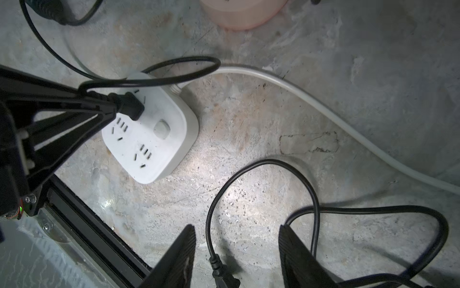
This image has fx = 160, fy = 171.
Q: Where is the black plug at x=224, y=277 left-right relative to the gripper fingers, and how far? Give it in cm. Number only. Positive means right.
A: -1.1
Q: How far is the square white socket block at x=149, y=144 in front of your fingers, counting only the direction they point? Give it in cm. Number only.
A: 9.3
Q: what in-plane offset gets the end effector aligned with the square white socket block at x=149, y=144 in the wrist cam view
Give it in cm. Number only. Count right and down as positive.
A: [-9.3, -0.8]
Q: How deep is the black plug at x=224, y=277 relative to the fingertips, in the gripper's pointing direction? Give it in cm. Number only.
A: 3.3
